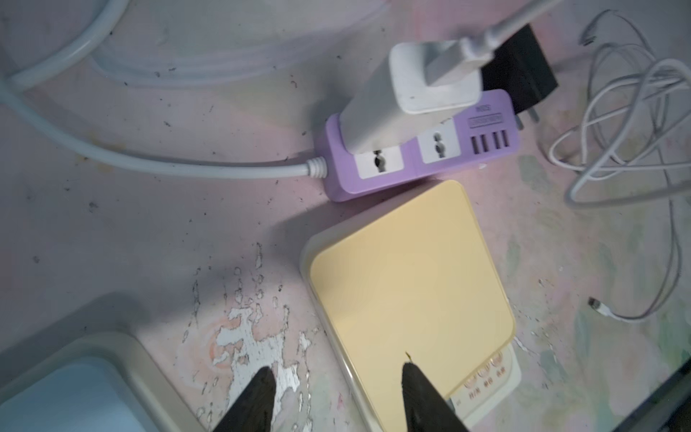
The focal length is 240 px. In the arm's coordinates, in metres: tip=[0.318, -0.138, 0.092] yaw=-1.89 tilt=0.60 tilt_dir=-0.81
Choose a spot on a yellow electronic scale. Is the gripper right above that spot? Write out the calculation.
Yellow electronic scale: pixel (407, 277)
Where the gripper would land: (303, 314)
Error right in the image: about 0.062 m
Error up in the image: about 0.025 m
Image right, in the arm's axes = (cos(yaw), sin(yaw)) = (cos(-1.89), sin(-1.89)) = (-0.314, -0.949)
Image up, in the arm's axes = (-sin(yaw), cos(yaw)) = (0.949, -0.314)
Move = error right * image right + error up * image up = 0.062 * (-0.314, -0.949) + 0.025 * (0.949, -0.314) = (0.004, -0.067) m
Target = tip + move = (0.318, -0.138) + (0.004, -0.067) = (0.322, -0.205) m
Length of the move = sqrt(0.004^2 + (-0.067)^2) = 0.067 m
Lined up (within 0.02 m)? 0.067 >= 0.02, so no
